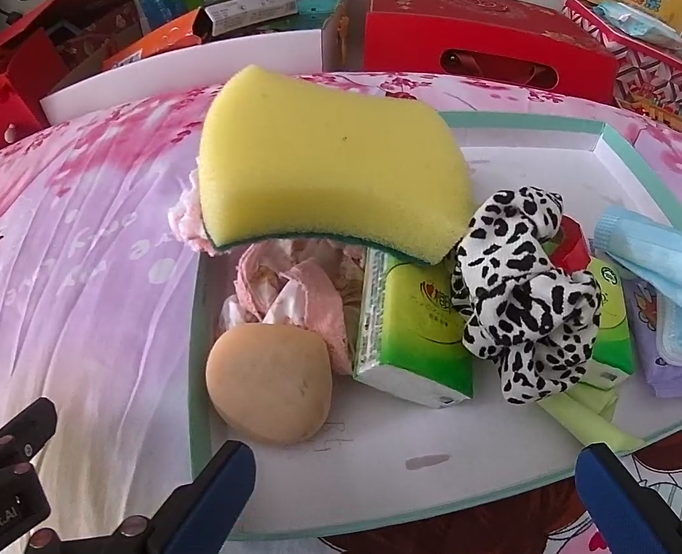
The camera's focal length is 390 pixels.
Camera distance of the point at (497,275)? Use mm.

Approximately 111 millimetres

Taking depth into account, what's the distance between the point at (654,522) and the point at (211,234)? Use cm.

Approximately 14.3 centimetres

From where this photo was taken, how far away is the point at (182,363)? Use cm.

Approximately 17.6 centimetres

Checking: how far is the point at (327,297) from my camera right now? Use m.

Approximately 0.150 metres

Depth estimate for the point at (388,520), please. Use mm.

Approximately 126 millimetres

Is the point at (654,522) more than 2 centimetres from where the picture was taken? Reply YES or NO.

YES

